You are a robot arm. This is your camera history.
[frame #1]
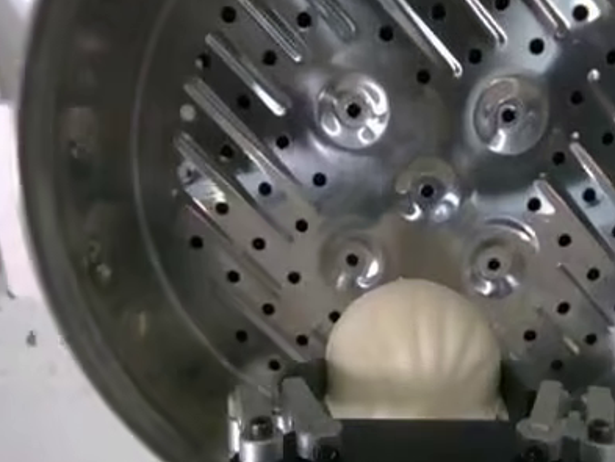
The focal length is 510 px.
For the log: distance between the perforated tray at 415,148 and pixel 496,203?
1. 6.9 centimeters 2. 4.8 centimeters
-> 2
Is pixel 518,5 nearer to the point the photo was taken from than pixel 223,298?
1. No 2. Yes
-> 2
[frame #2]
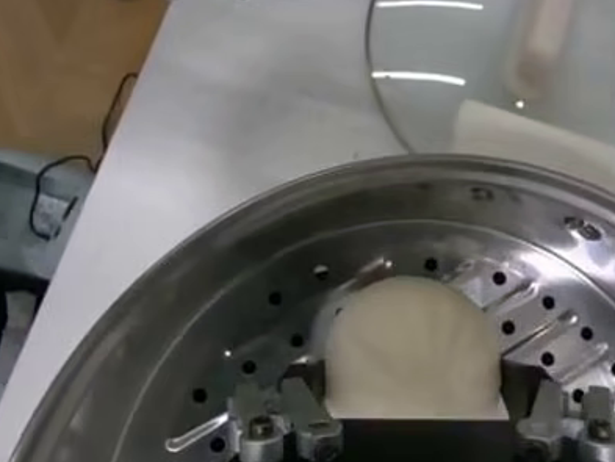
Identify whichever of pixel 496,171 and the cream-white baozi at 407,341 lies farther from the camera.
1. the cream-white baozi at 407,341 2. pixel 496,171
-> 1
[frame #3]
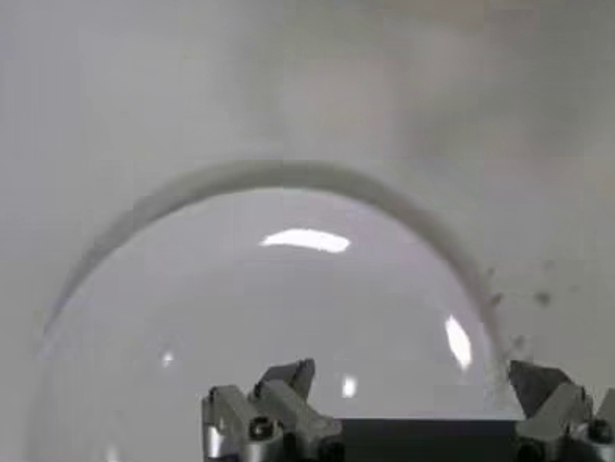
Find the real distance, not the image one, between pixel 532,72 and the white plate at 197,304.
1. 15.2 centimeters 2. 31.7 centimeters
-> 2
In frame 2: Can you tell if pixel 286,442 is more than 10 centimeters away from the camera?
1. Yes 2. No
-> 1
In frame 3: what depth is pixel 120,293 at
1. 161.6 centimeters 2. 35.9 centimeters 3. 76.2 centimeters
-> 2
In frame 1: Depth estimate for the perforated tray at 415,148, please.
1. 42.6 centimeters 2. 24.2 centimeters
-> 2
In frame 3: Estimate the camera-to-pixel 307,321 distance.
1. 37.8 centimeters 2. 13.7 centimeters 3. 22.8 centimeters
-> 1
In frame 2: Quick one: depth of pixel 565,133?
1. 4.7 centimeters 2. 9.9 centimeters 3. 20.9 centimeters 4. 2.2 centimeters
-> 3
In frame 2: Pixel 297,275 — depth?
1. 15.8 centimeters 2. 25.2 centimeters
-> 2
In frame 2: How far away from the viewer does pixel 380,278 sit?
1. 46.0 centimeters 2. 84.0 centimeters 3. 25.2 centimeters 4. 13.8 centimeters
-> 3
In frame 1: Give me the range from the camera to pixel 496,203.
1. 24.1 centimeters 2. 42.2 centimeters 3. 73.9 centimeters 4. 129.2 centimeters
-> 1
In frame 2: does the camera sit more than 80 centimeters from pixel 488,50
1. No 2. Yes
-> 1
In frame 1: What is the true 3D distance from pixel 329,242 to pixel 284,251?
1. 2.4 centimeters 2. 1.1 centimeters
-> 1
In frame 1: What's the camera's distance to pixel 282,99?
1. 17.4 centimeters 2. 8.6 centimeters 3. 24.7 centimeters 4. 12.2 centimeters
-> 3
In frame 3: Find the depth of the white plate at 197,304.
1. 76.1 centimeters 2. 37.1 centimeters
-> 2
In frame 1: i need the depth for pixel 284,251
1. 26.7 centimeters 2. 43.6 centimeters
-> 1
